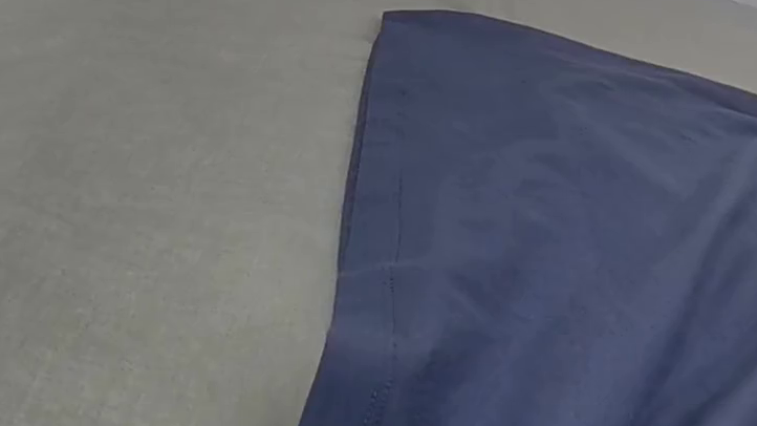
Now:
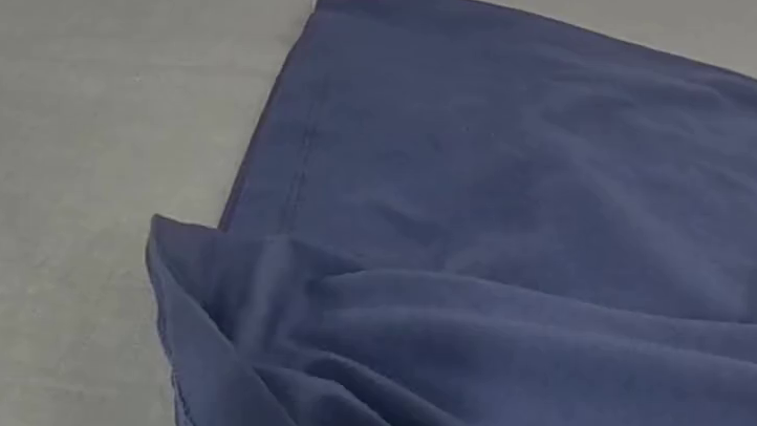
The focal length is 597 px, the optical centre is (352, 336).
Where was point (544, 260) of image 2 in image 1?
[566, 159]
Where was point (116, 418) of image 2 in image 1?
[316, 221]
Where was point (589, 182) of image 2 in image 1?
[589, 125]
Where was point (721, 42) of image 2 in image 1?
[682, 55]
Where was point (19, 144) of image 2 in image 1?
[185, 83]
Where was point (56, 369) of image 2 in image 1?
[265, 198]
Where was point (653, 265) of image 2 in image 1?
[634, 167]
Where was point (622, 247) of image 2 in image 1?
[613, 157]
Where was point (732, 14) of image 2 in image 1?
[693, 36]
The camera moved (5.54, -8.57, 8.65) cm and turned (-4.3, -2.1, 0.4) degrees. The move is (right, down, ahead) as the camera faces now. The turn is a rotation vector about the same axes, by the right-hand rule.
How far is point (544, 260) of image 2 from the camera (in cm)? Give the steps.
In image 1: (566, 159)
Lens distortion: too large to triangulate
Depth ≈ 18.1 cm
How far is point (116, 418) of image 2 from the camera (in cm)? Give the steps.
In image 1: (316, 221)
Lens distortion: too large to triangulate
Depth ≈ 14.8 cm
